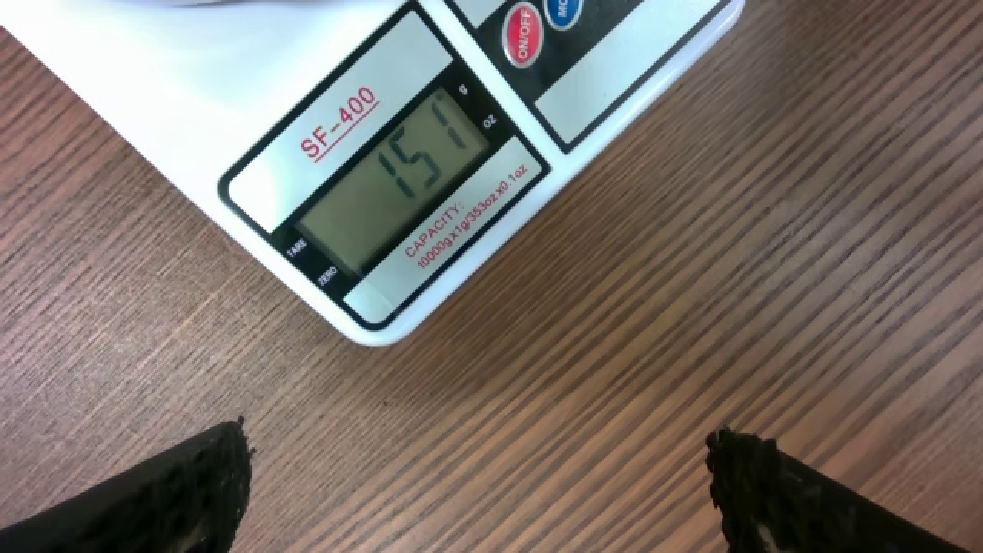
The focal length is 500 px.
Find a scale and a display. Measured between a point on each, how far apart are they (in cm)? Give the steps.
Scale: pixel (370, 128), depth ≈ 12.5 cm
Display: pixel (421, 155), depth ≈ 13.0 cm
Offset across the image ≈ 1.4 cm
Depth offset = 13.0 - 12.5 = 0.5 cm
Distance = √(offset across the image² + depth offset²) = √(1.4² + 0.5²) = 1.5 cm
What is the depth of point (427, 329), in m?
0.158
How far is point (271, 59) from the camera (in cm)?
11.7
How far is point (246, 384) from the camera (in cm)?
15.3
